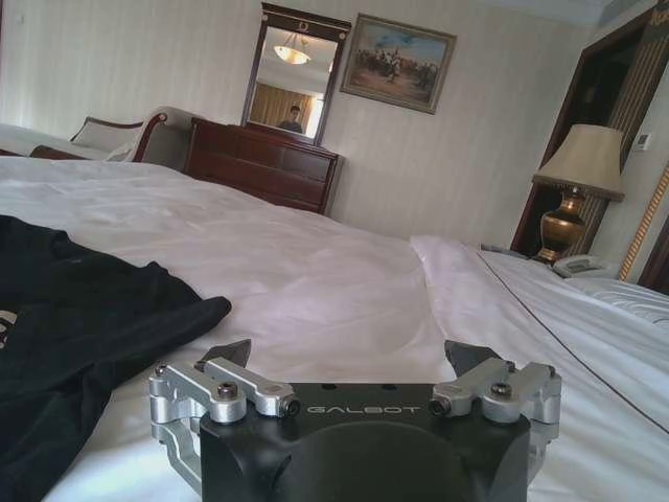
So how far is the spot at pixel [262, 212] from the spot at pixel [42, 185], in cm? Around 56.1 centimetres.
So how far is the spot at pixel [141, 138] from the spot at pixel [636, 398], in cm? Around 312.7 centimetres.
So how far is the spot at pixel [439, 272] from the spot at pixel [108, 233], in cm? Around 72.1 centimetres.
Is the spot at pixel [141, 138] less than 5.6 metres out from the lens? Yes.
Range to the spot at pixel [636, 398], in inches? Around 18.5 inches.
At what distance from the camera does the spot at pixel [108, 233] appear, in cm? Around 71.1 centimetres.
